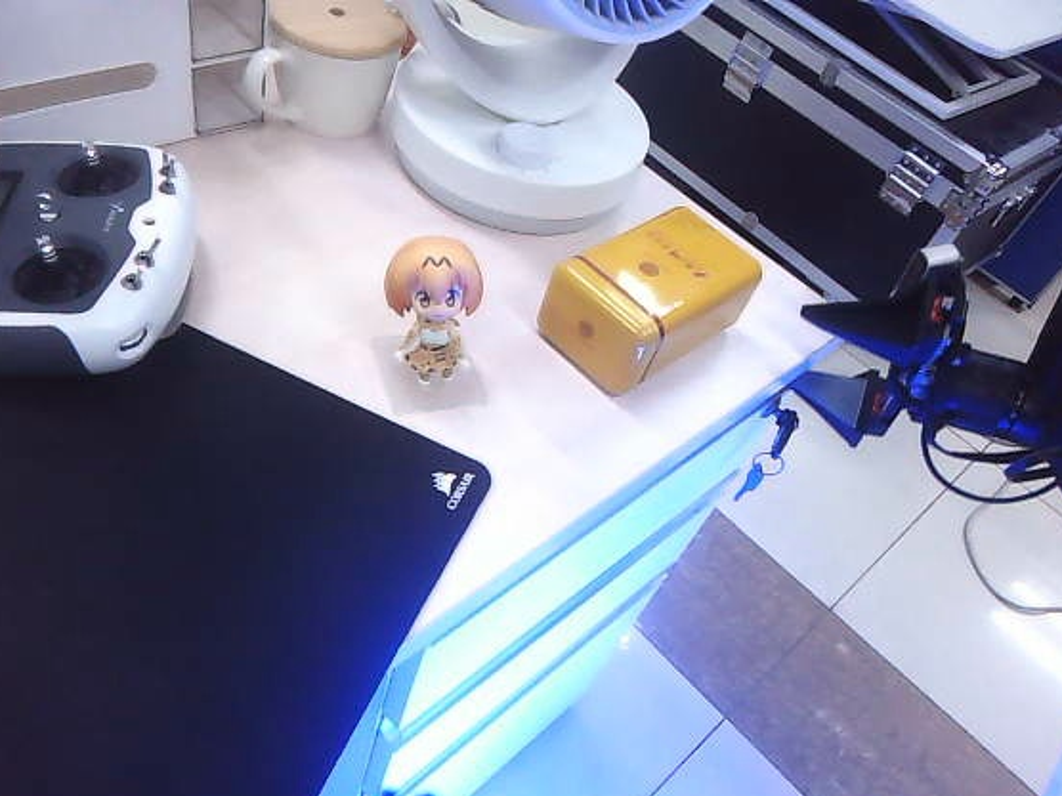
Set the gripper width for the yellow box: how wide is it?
8.9 cm.
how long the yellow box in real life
14.2 cm.
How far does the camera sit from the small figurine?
47.5 cm.
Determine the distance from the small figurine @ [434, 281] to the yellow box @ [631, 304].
13.6 cm.
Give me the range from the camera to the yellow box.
54.2 cm.
